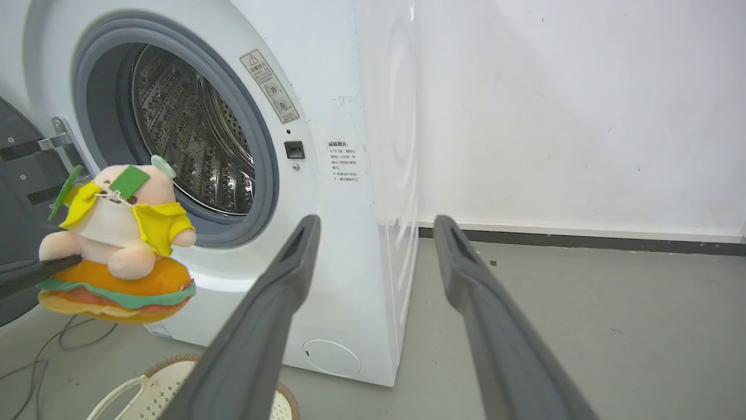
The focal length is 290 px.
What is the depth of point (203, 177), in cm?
60.9
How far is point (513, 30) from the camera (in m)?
0.63
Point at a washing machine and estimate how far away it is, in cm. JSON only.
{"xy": [254, 89], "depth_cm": 32.3}
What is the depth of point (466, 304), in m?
0.08
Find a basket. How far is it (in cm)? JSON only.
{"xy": [161, 380], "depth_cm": 47.6}
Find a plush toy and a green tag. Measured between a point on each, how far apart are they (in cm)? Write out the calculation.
Plush toy: at (128, 284), depth ≈ 26.5 cm
Green tag: at (128, 182), depth ≈ 26.5 cm
Offset in the image plane ≈ 9.7 cm
Depth offset = 26.5 - 26.5 = 0.0 cm
Straight-line distance = √(offset in the image plane² + depth offset²) = √(9.7² + 0.0²) = 9.7 cm
